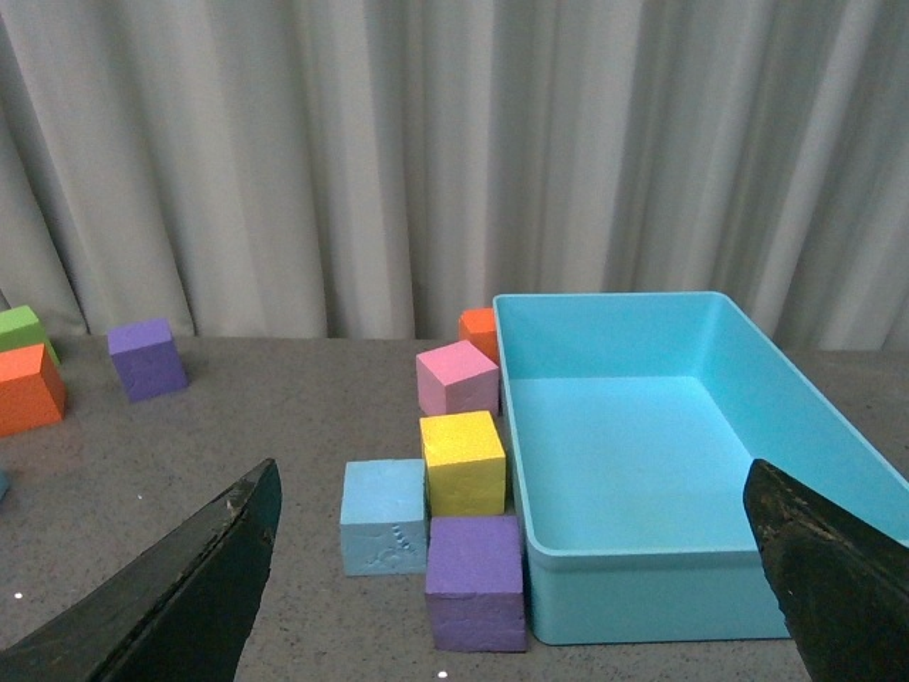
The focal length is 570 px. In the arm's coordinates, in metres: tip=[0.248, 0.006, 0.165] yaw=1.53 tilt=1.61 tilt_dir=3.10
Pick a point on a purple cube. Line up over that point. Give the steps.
Purple cube: at (475, 578)
Where the gripper would land: below the picture
Error right in the picture: about -0.003 m
Error up in the picture: about 0.156 m
Picture right, in the arm's axes = (cos(yaw), sin(yaw)) = (cos(1.53), sin(1.53)) = (0.041, 0.999)
Picture up, in the arm's axes = (-sin(yaw), cos(yaw)) = (-0.999, 0.041)
Move = error right * picture right + error up * picture up = -0.003 * (0.041, 0.999) + 0.156 * (-0.999, 0.041) = (-0.156, 0.003) m
Goal = tip + move = (0.248, 0.006) + (-0.156, 0.003) = (0.092, 0.009) m
Distance to move = sqrt((-0.156)^2 + 0.003^2) = 0.156 m
Lined up before the move (within 0.02 m)? 0.156 >= 0.02, so no
